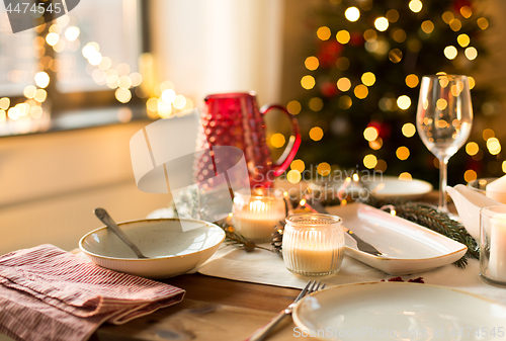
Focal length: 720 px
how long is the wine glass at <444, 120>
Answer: Roughly 9.2 inches at its longest.
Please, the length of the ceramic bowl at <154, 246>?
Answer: Looks like 8.3 inches.
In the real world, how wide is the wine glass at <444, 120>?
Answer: Something like 3.7 inches.
